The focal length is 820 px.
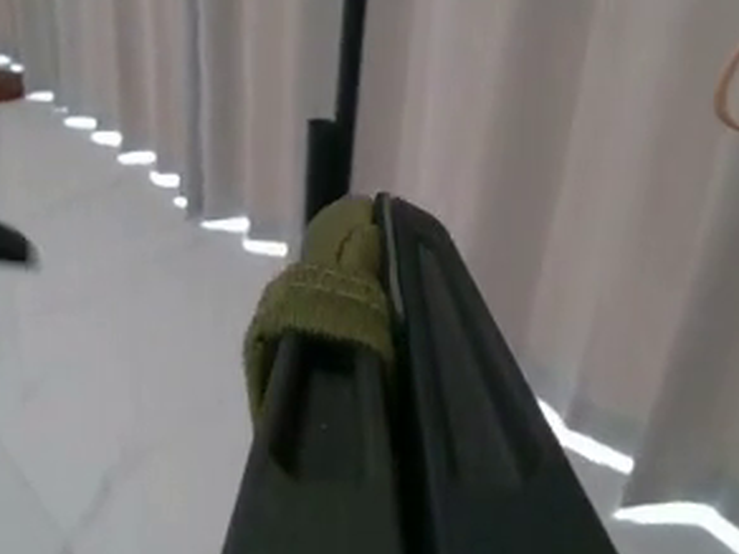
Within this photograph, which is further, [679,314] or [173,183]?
[173,183]

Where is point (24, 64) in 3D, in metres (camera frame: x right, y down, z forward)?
(-1.310, -0.807, 2.994)

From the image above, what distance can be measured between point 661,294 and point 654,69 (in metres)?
0.347

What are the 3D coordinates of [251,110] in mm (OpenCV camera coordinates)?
(-284, -402, 1955)

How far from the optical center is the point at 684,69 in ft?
3.875

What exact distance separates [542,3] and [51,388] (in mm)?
1150

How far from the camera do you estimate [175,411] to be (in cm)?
154.5

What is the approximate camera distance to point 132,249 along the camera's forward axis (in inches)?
79.72

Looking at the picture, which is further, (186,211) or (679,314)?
(186,211)

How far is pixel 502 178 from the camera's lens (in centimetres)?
146.2

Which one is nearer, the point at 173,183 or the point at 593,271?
the point at 593,271

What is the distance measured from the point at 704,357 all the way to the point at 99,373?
3.650 ft

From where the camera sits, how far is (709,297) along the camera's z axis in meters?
1.229

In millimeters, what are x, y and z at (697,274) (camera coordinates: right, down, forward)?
(471, -4, 1221)

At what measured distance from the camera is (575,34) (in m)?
1.313

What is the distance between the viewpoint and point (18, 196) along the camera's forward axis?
223.3 cm

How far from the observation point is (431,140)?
5.223ft

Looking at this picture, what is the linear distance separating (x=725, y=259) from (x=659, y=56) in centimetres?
30.4

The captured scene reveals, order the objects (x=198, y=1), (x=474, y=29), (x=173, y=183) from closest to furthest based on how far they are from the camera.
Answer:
1. (x=474, y=29)
2. (x=198, y=1)
3. (x=173, y=183)

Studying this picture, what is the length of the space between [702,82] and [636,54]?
109 millimetres

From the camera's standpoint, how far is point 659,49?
1.198 metres

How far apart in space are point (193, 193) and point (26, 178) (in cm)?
54.9

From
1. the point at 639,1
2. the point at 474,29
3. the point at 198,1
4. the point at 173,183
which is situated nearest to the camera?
the point at 639,1
